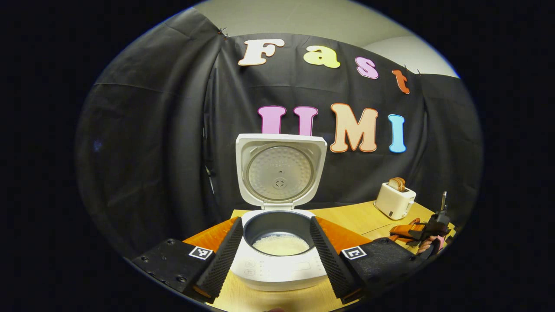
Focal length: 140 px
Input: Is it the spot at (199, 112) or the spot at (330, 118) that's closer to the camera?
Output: The spot at (199, 112).
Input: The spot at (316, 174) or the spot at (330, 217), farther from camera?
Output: The spot at (330, 217).
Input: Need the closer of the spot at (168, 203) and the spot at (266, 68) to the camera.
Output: The spot at (168, 203).
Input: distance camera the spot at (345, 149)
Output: 0.71m.
